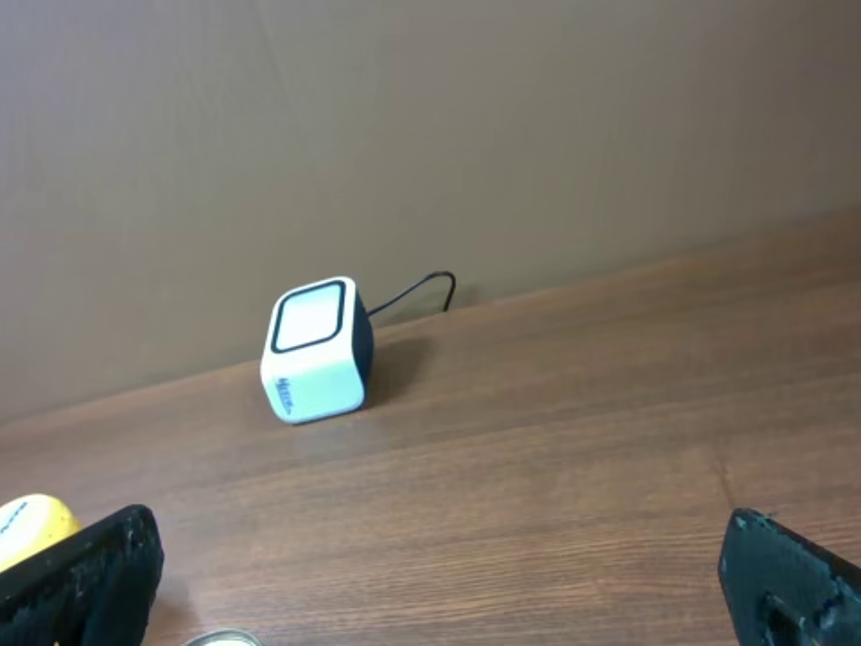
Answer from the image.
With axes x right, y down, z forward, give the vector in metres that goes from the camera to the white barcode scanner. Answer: -0.105, 0.015, 0.514
